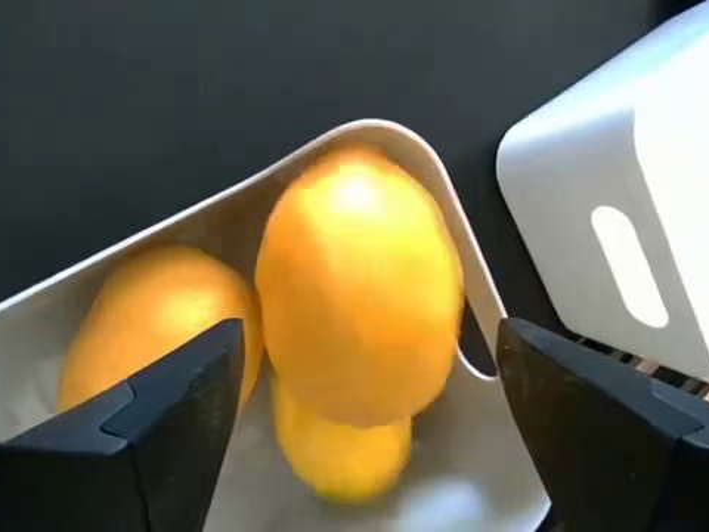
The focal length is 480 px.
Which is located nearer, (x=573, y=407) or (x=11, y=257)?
(x=573, y=407)

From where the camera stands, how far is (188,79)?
0.661 ft

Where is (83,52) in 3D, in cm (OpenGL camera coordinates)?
(-10.7, 8.4, -18.6)

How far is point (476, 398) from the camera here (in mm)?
192

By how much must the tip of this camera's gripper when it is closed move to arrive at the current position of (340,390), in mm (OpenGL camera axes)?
(-11, -16, -27)

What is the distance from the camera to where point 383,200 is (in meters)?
0.128

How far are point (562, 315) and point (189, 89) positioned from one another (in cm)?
22.7

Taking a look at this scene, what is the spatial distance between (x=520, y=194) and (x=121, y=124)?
18.9 cm

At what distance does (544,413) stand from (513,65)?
0.744ft

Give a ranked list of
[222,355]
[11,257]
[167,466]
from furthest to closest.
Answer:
1. [11,257]
2. [222,355]
3. [167,466]

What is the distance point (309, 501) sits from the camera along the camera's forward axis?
0.210 metres

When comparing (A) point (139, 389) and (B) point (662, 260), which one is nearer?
(A) point (139, 389)

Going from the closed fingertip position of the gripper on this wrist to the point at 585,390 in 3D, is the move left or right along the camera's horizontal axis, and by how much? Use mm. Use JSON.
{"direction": "right", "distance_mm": 29}

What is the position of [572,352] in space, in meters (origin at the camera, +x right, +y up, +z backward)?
(0.039, -0.015, -0.087)

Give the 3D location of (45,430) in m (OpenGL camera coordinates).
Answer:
(-0.040, -0.021, -0.060)

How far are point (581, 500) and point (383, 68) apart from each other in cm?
20.7

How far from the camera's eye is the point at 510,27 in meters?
0.261

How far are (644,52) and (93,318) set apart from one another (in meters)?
0.291

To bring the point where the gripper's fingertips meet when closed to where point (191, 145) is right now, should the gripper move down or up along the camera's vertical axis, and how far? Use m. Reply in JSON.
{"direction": "up", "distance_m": 0.070}

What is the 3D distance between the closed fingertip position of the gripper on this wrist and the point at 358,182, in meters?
0.047

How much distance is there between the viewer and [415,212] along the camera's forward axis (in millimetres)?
131

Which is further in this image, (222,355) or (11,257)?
(11,257)

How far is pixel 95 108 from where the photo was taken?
0.619 feet

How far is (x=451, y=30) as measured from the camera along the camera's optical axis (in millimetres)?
248

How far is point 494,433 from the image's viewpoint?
0.193 m

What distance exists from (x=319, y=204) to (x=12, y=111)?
0.138 m

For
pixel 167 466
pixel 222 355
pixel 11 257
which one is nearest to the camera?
pixel 167 466
